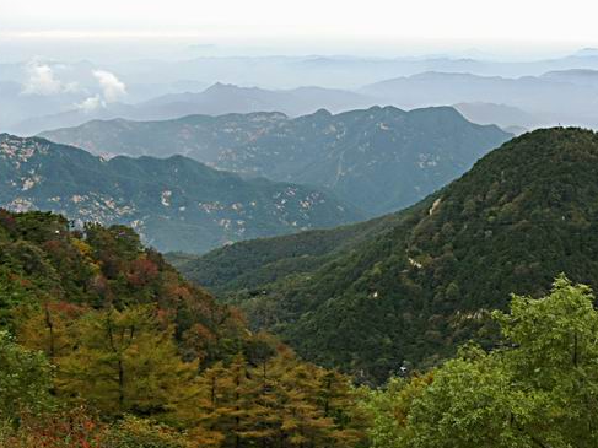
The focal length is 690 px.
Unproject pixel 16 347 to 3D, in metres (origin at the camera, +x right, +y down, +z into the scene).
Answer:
(-7.41, 3.25, 17.21)

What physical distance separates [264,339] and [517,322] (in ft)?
139

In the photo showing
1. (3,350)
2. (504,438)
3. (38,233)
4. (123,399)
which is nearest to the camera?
(504,438)

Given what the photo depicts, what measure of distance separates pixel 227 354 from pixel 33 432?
3230 cm

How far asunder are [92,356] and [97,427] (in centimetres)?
787

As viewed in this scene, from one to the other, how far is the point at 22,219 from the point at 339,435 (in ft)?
117

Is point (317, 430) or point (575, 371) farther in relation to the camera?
point (317, 430)

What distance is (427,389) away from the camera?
17212 mm

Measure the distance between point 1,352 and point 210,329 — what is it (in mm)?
31349

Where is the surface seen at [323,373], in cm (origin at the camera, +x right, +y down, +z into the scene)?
(104, 666, 3023)

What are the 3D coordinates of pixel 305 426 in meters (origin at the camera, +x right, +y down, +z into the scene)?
(0.20, 7.84, 26.16)

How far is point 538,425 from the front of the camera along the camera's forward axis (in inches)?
591

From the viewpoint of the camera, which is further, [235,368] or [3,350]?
[235,368]

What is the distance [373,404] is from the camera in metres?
29.8

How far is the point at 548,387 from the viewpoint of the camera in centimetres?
1551

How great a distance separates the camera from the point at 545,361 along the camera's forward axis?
616 inches

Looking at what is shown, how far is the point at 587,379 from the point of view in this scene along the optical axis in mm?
14740

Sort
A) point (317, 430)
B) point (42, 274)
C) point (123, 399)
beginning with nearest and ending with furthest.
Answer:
point (123, 399)
point (317, 430)
point (42, 274)

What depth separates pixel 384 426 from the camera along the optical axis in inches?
960

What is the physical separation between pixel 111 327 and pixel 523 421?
1308cm

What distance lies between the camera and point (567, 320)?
15.0 meters

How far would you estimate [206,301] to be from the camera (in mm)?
61362

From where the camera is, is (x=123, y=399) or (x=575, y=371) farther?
(x=123, y=399)
